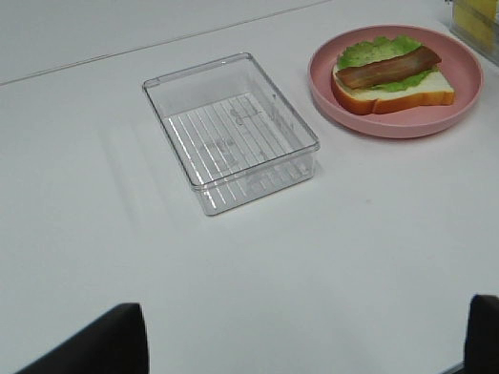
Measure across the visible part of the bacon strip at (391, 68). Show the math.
Actual size ≈ 12.6 cm
Edges: (342, 83), (437, 55)
Size in pixels = sqrt((437 - 342)^2 + (83 - 55)^2) = 99 px
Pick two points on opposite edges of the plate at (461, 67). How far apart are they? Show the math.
Actual size ≈ 20.6 cm
Edges: (309, 81), (483, 81)
Size in pixels = 483 - 309 = 174 px
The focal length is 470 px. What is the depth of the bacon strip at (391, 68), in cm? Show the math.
Depth = focal length * actual size / size in pixels = 470 * 12.6 / 99 = 59.8 cm
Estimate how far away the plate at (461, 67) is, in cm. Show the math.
Depth = focal length * actual size / size in pixels = 470 * 20.6 / 174 = 55.6 cm
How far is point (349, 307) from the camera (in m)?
0.398
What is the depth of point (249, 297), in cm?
40.6
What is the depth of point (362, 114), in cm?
56.0
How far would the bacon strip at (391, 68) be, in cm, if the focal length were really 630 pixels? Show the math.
Depth = focal length * actual size / size in pixels = 630 * 12.6 / 99 = 80.2 cm
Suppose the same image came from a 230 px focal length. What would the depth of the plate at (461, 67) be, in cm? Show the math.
Depth = focal length * actual size / size in pixels = 230 * 20.6 / 174 = 27.2 cm
